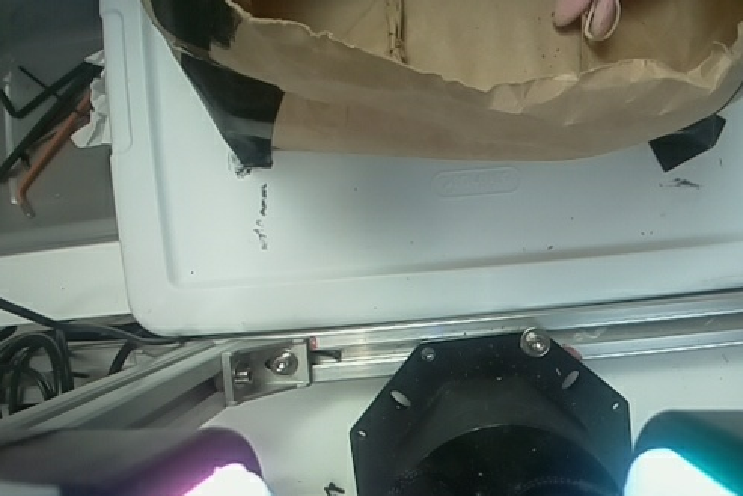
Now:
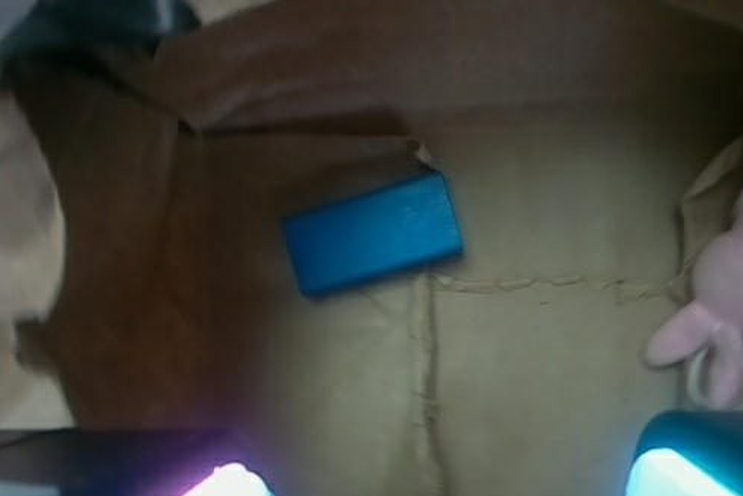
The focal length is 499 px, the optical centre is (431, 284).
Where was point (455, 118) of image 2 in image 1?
out of view
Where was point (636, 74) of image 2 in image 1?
out of view
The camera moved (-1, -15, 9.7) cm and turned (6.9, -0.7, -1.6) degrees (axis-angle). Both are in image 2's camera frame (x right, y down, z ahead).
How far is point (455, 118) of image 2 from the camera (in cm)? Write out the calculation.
Same point in image 1: out of view, so can't triangulate
Estimated depth: about 21.1 cm
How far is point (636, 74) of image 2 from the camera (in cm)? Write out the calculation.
Same point in image 1: out of view, so can't triangulate
Estimated depth: about 19.9 cm
